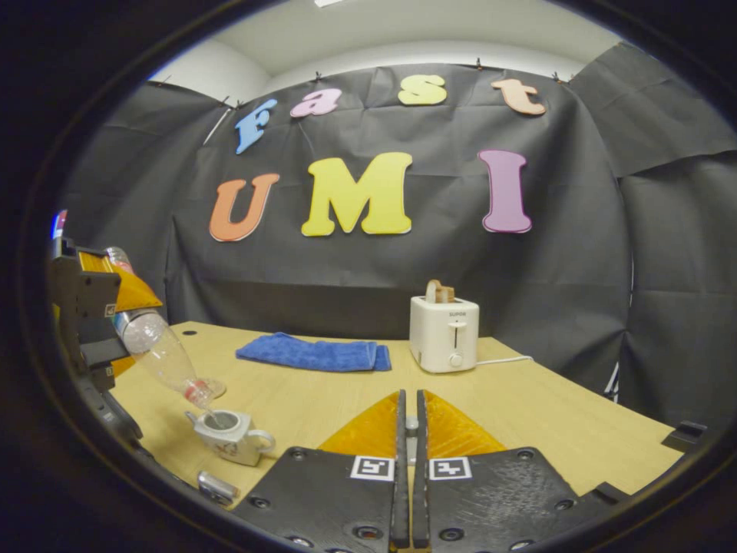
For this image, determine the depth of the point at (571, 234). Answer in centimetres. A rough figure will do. 53
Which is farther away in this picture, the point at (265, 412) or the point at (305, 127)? point at (305, 127)
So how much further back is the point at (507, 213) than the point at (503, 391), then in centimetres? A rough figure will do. 25
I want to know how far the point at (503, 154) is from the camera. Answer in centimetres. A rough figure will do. 60
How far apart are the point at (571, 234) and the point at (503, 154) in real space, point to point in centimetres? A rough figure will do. 36
